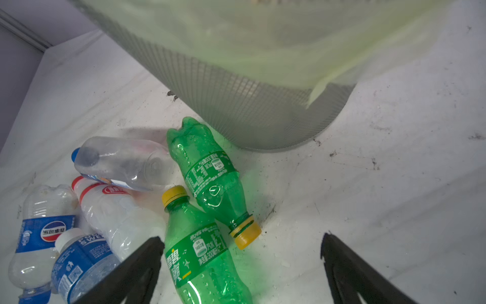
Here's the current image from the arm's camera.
- In a NumPy image array indexed as img[row, col] with row 0 at the top, is the row index of the red-capped bottle at (112,211) larger than that of the blue-labelled bottle at (82,260)?
- No
- If this photo were printed on thin paper and viewed from the printed side, on which side would the Pepsi bottle at (44,231) be: right or left?
- Left
- In a top-to-bottom list of what's in the photo, would the blue-labelled bottle at (82,260) be placed ahead of the red-capped bottle at (112,211)?
- No
